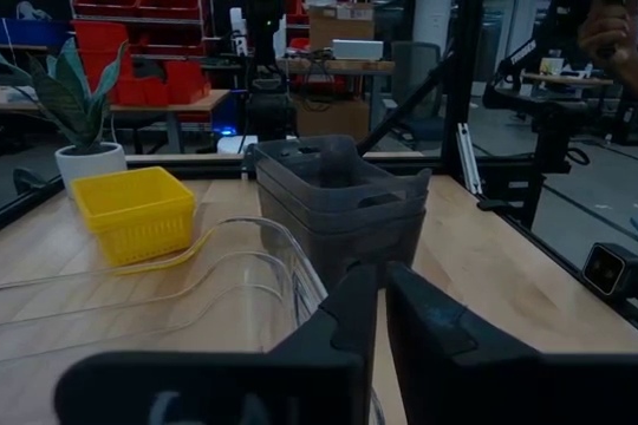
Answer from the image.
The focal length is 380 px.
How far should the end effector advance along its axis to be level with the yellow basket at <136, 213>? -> 29.7 centimeters
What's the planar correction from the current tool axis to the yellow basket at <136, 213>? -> 24.8 centimeters left and 8.4 centimeters down
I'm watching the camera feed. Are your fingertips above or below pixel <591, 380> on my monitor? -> above
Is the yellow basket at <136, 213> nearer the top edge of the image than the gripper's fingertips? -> yes
